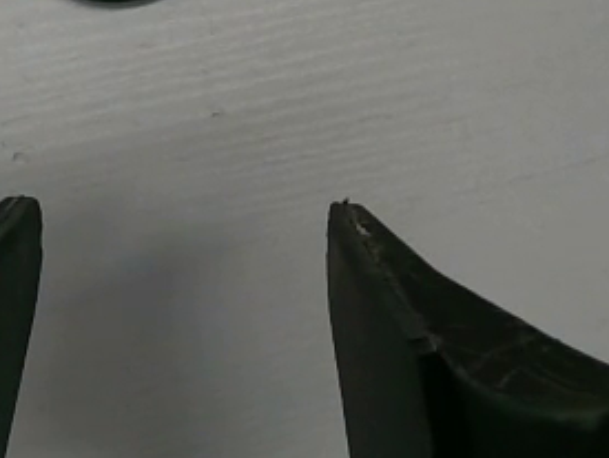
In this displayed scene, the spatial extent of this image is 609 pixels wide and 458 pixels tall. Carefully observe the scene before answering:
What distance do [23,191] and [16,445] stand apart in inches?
2.98

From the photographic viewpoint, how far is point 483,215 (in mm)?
259

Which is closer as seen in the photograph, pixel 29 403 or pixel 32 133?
pixel 32 133

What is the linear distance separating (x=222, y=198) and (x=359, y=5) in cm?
6.4

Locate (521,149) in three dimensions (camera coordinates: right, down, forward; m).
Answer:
(0.061, -0.023, 0.255)

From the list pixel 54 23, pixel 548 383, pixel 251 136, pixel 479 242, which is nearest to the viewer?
pixel 548 383

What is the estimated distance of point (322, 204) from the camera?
24.7 centimetres

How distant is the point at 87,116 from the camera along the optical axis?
0.740 feet

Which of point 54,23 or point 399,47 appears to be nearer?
point 54,23

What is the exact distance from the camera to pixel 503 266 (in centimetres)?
26.5

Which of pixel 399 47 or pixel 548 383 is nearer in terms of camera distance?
pixel 548 383

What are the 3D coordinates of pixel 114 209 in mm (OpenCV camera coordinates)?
(-52, -5, 235)

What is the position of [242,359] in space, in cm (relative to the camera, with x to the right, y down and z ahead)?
(-1.8, 3.7, 25.7)

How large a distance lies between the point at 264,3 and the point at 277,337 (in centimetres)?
9.6

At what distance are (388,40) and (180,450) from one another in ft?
0.436

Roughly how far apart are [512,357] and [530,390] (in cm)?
1.1

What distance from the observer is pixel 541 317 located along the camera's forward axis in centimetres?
27.3

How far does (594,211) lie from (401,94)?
0.070 metres

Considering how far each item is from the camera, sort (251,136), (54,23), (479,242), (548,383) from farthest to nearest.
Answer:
(479,242) > (251,136) > (54,23) > (548,383)

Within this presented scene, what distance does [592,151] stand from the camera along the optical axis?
0.260 metres

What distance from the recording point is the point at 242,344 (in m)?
0.255

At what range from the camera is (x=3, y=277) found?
0.401 ft

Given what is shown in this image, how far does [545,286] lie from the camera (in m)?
0.270
